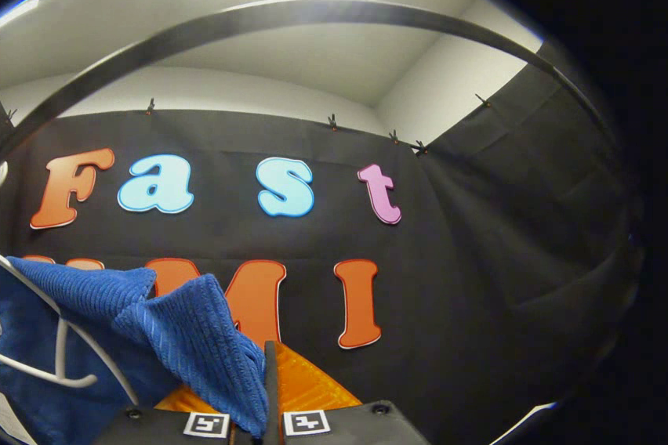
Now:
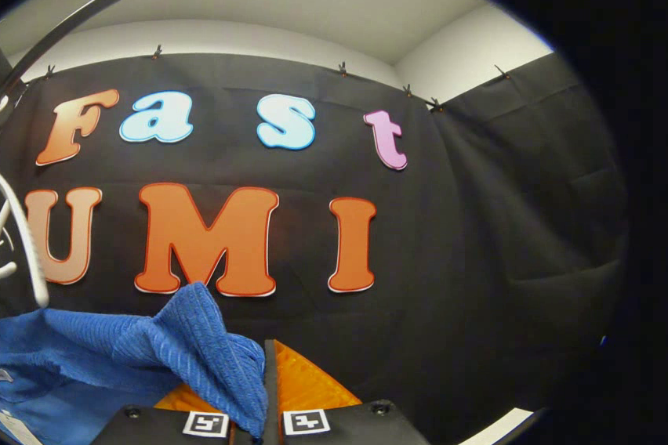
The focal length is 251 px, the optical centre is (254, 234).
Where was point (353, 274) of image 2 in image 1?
[361, 330]
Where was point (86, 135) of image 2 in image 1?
[82, 200]
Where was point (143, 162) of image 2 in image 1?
[145, 234]
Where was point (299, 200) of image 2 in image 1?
[305, 269]
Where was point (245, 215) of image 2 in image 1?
[254, 288]
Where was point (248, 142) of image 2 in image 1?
[250, 212]
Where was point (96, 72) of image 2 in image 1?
[88, 126]
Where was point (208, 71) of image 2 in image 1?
[204, 132]
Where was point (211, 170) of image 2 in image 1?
[217, 243]
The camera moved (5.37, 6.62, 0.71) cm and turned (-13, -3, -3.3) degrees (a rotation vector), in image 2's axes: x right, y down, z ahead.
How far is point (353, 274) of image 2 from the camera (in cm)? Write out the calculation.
In image 1: (361, 330)
Lens distortion: too large to triangulate
Depth ≈ 68.0 cm
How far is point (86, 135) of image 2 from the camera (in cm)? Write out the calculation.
In image 1: (82, 200)
Lens distortion: too large to triangulate
Depth ≈ 63.8 cm
